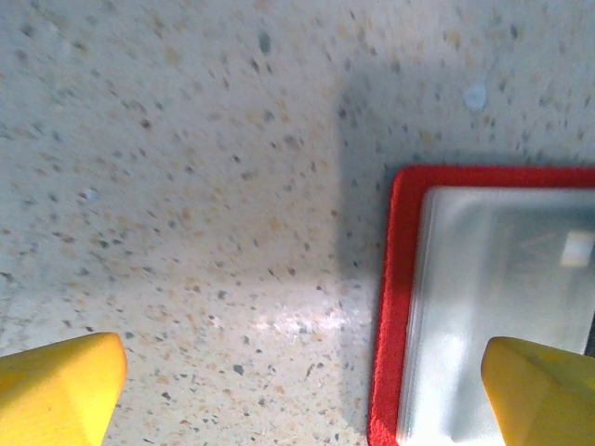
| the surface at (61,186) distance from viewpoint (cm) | 11 |
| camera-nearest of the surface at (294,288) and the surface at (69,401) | surface at (69,401) |
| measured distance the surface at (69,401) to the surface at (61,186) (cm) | 6 |
